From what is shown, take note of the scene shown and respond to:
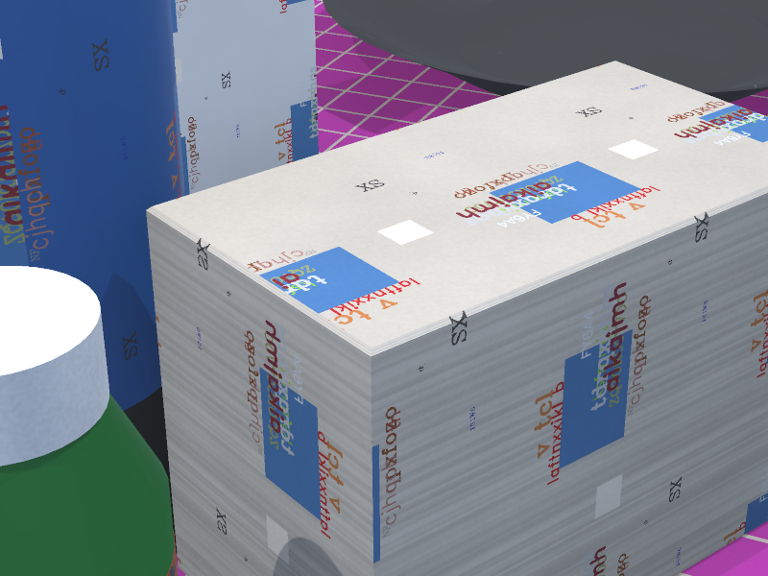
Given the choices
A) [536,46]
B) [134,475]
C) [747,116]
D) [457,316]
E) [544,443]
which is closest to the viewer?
[134,475]

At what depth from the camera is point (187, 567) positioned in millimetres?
299

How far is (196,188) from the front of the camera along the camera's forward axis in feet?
1.480

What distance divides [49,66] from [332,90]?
293mm

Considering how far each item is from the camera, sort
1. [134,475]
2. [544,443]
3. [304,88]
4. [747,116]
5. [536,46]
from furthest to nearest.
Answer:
[536,46], [304,88], [747,116], [544,443], [134,475]

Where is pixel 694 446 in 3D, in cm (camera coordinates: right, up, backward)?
(5.8, -3.0, -28.6)

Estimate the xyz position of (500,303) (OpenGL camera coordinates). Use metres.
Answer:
(0.018, -0.002, -0.236)

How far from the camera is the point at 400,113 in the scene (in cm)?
51.5

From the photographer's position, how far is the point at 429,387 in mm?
232

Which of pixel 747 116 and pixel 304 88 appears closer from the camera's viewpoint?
pixel 747 116

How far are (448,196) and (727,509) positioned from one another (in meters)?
0.090

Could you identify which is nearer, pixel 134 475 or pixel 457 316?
pixel 134 475

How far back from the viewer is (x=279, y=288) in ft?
0.783

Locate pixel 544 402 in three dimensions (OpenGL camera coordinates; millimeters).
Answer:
(27, -19, -252)

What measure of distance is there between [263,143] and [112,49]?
20.8cm

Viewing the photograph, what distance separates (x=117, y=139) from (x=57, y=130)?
13 mm

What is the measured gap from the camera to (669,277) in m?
0.261

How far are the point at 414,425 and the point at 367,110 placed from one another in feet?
0.969

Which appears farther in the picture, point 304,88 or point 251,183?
point 304,88

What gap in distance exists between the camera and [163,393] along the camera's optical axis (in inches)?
11.15

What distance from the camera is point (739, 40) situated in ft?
1.853

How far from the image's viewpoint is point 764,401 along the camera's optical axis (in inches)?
11.67

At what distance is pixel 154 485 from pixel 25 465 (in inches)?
0.87
